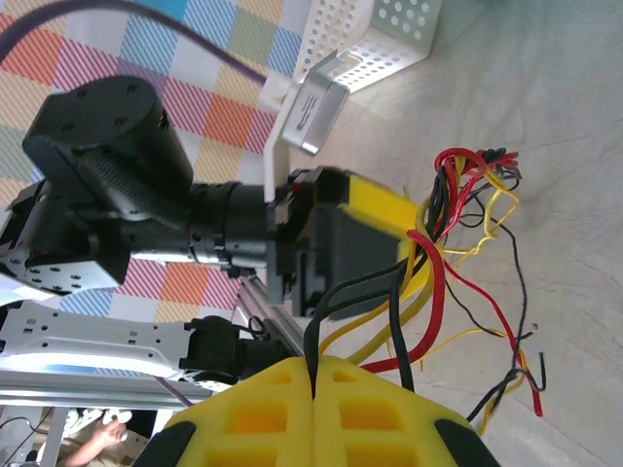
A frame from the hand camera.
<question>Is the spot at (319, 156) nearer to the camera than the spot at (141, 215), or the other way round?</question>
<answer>spot at (141, 215)</answer>
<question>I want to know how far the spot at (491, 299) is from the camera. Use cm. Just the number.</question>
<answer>27.4</answer>
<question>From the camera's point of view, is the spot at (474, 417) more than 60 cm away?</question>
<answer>No.</answer>
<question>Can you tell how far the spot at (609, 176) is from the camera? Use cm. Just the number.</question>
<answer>22.1</answer>
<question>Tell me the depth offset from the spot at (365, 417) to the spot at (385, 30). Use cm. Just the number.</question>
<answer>30.3</answer>
